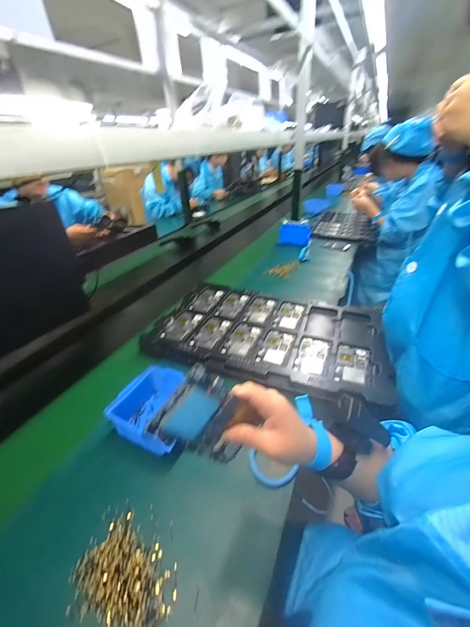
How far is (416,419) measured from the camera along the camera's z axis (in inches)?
20.37

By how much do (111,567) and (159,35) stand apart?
6.022ft

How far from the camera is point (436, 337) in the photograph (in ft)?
1.544

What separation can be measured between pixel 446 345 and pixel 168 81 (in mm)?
1637

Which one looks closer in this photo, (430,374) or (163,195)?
(430,374)

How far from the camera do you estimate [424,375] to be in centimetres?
47.3

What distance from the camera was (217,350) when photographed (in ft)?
2.045

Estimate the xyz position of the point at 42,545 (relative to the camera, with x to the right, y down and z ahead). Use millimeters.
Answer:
(-241, 291, 342)

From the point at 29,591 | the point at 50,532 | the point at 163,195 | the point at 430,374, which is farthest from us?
the point at 163,195

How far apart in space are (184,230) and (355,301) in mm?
1019

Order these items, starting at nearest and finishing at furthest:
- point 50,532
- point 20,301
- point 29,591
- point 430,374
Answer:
point 29,591
point 50,532
point 430,374
point 20,301

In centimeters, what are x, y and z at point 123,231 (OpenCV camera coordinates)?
(-55.2, -40.5, 135.3)

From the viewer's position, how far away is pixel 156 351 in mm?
627

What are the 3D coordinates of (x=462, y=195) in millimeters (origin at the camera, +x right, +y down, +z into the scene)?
(323, -168, 388)

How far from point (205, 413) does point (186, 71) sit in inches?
76.52

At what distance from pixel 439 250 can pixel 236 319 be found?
0.454m

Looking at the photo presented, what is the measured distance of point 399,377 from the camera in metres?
0.530

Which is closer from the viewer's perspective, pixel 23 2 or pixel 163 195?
pixel 23 2

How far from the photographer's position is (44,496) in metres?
0.386

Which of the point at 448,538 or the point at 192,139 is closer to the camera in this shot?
the point at 448,538

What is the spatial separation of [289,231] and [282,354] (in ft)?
2.887

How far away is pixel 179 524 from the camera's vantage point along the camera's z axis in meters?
0.370

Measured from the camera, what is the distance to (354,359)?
59.5cm
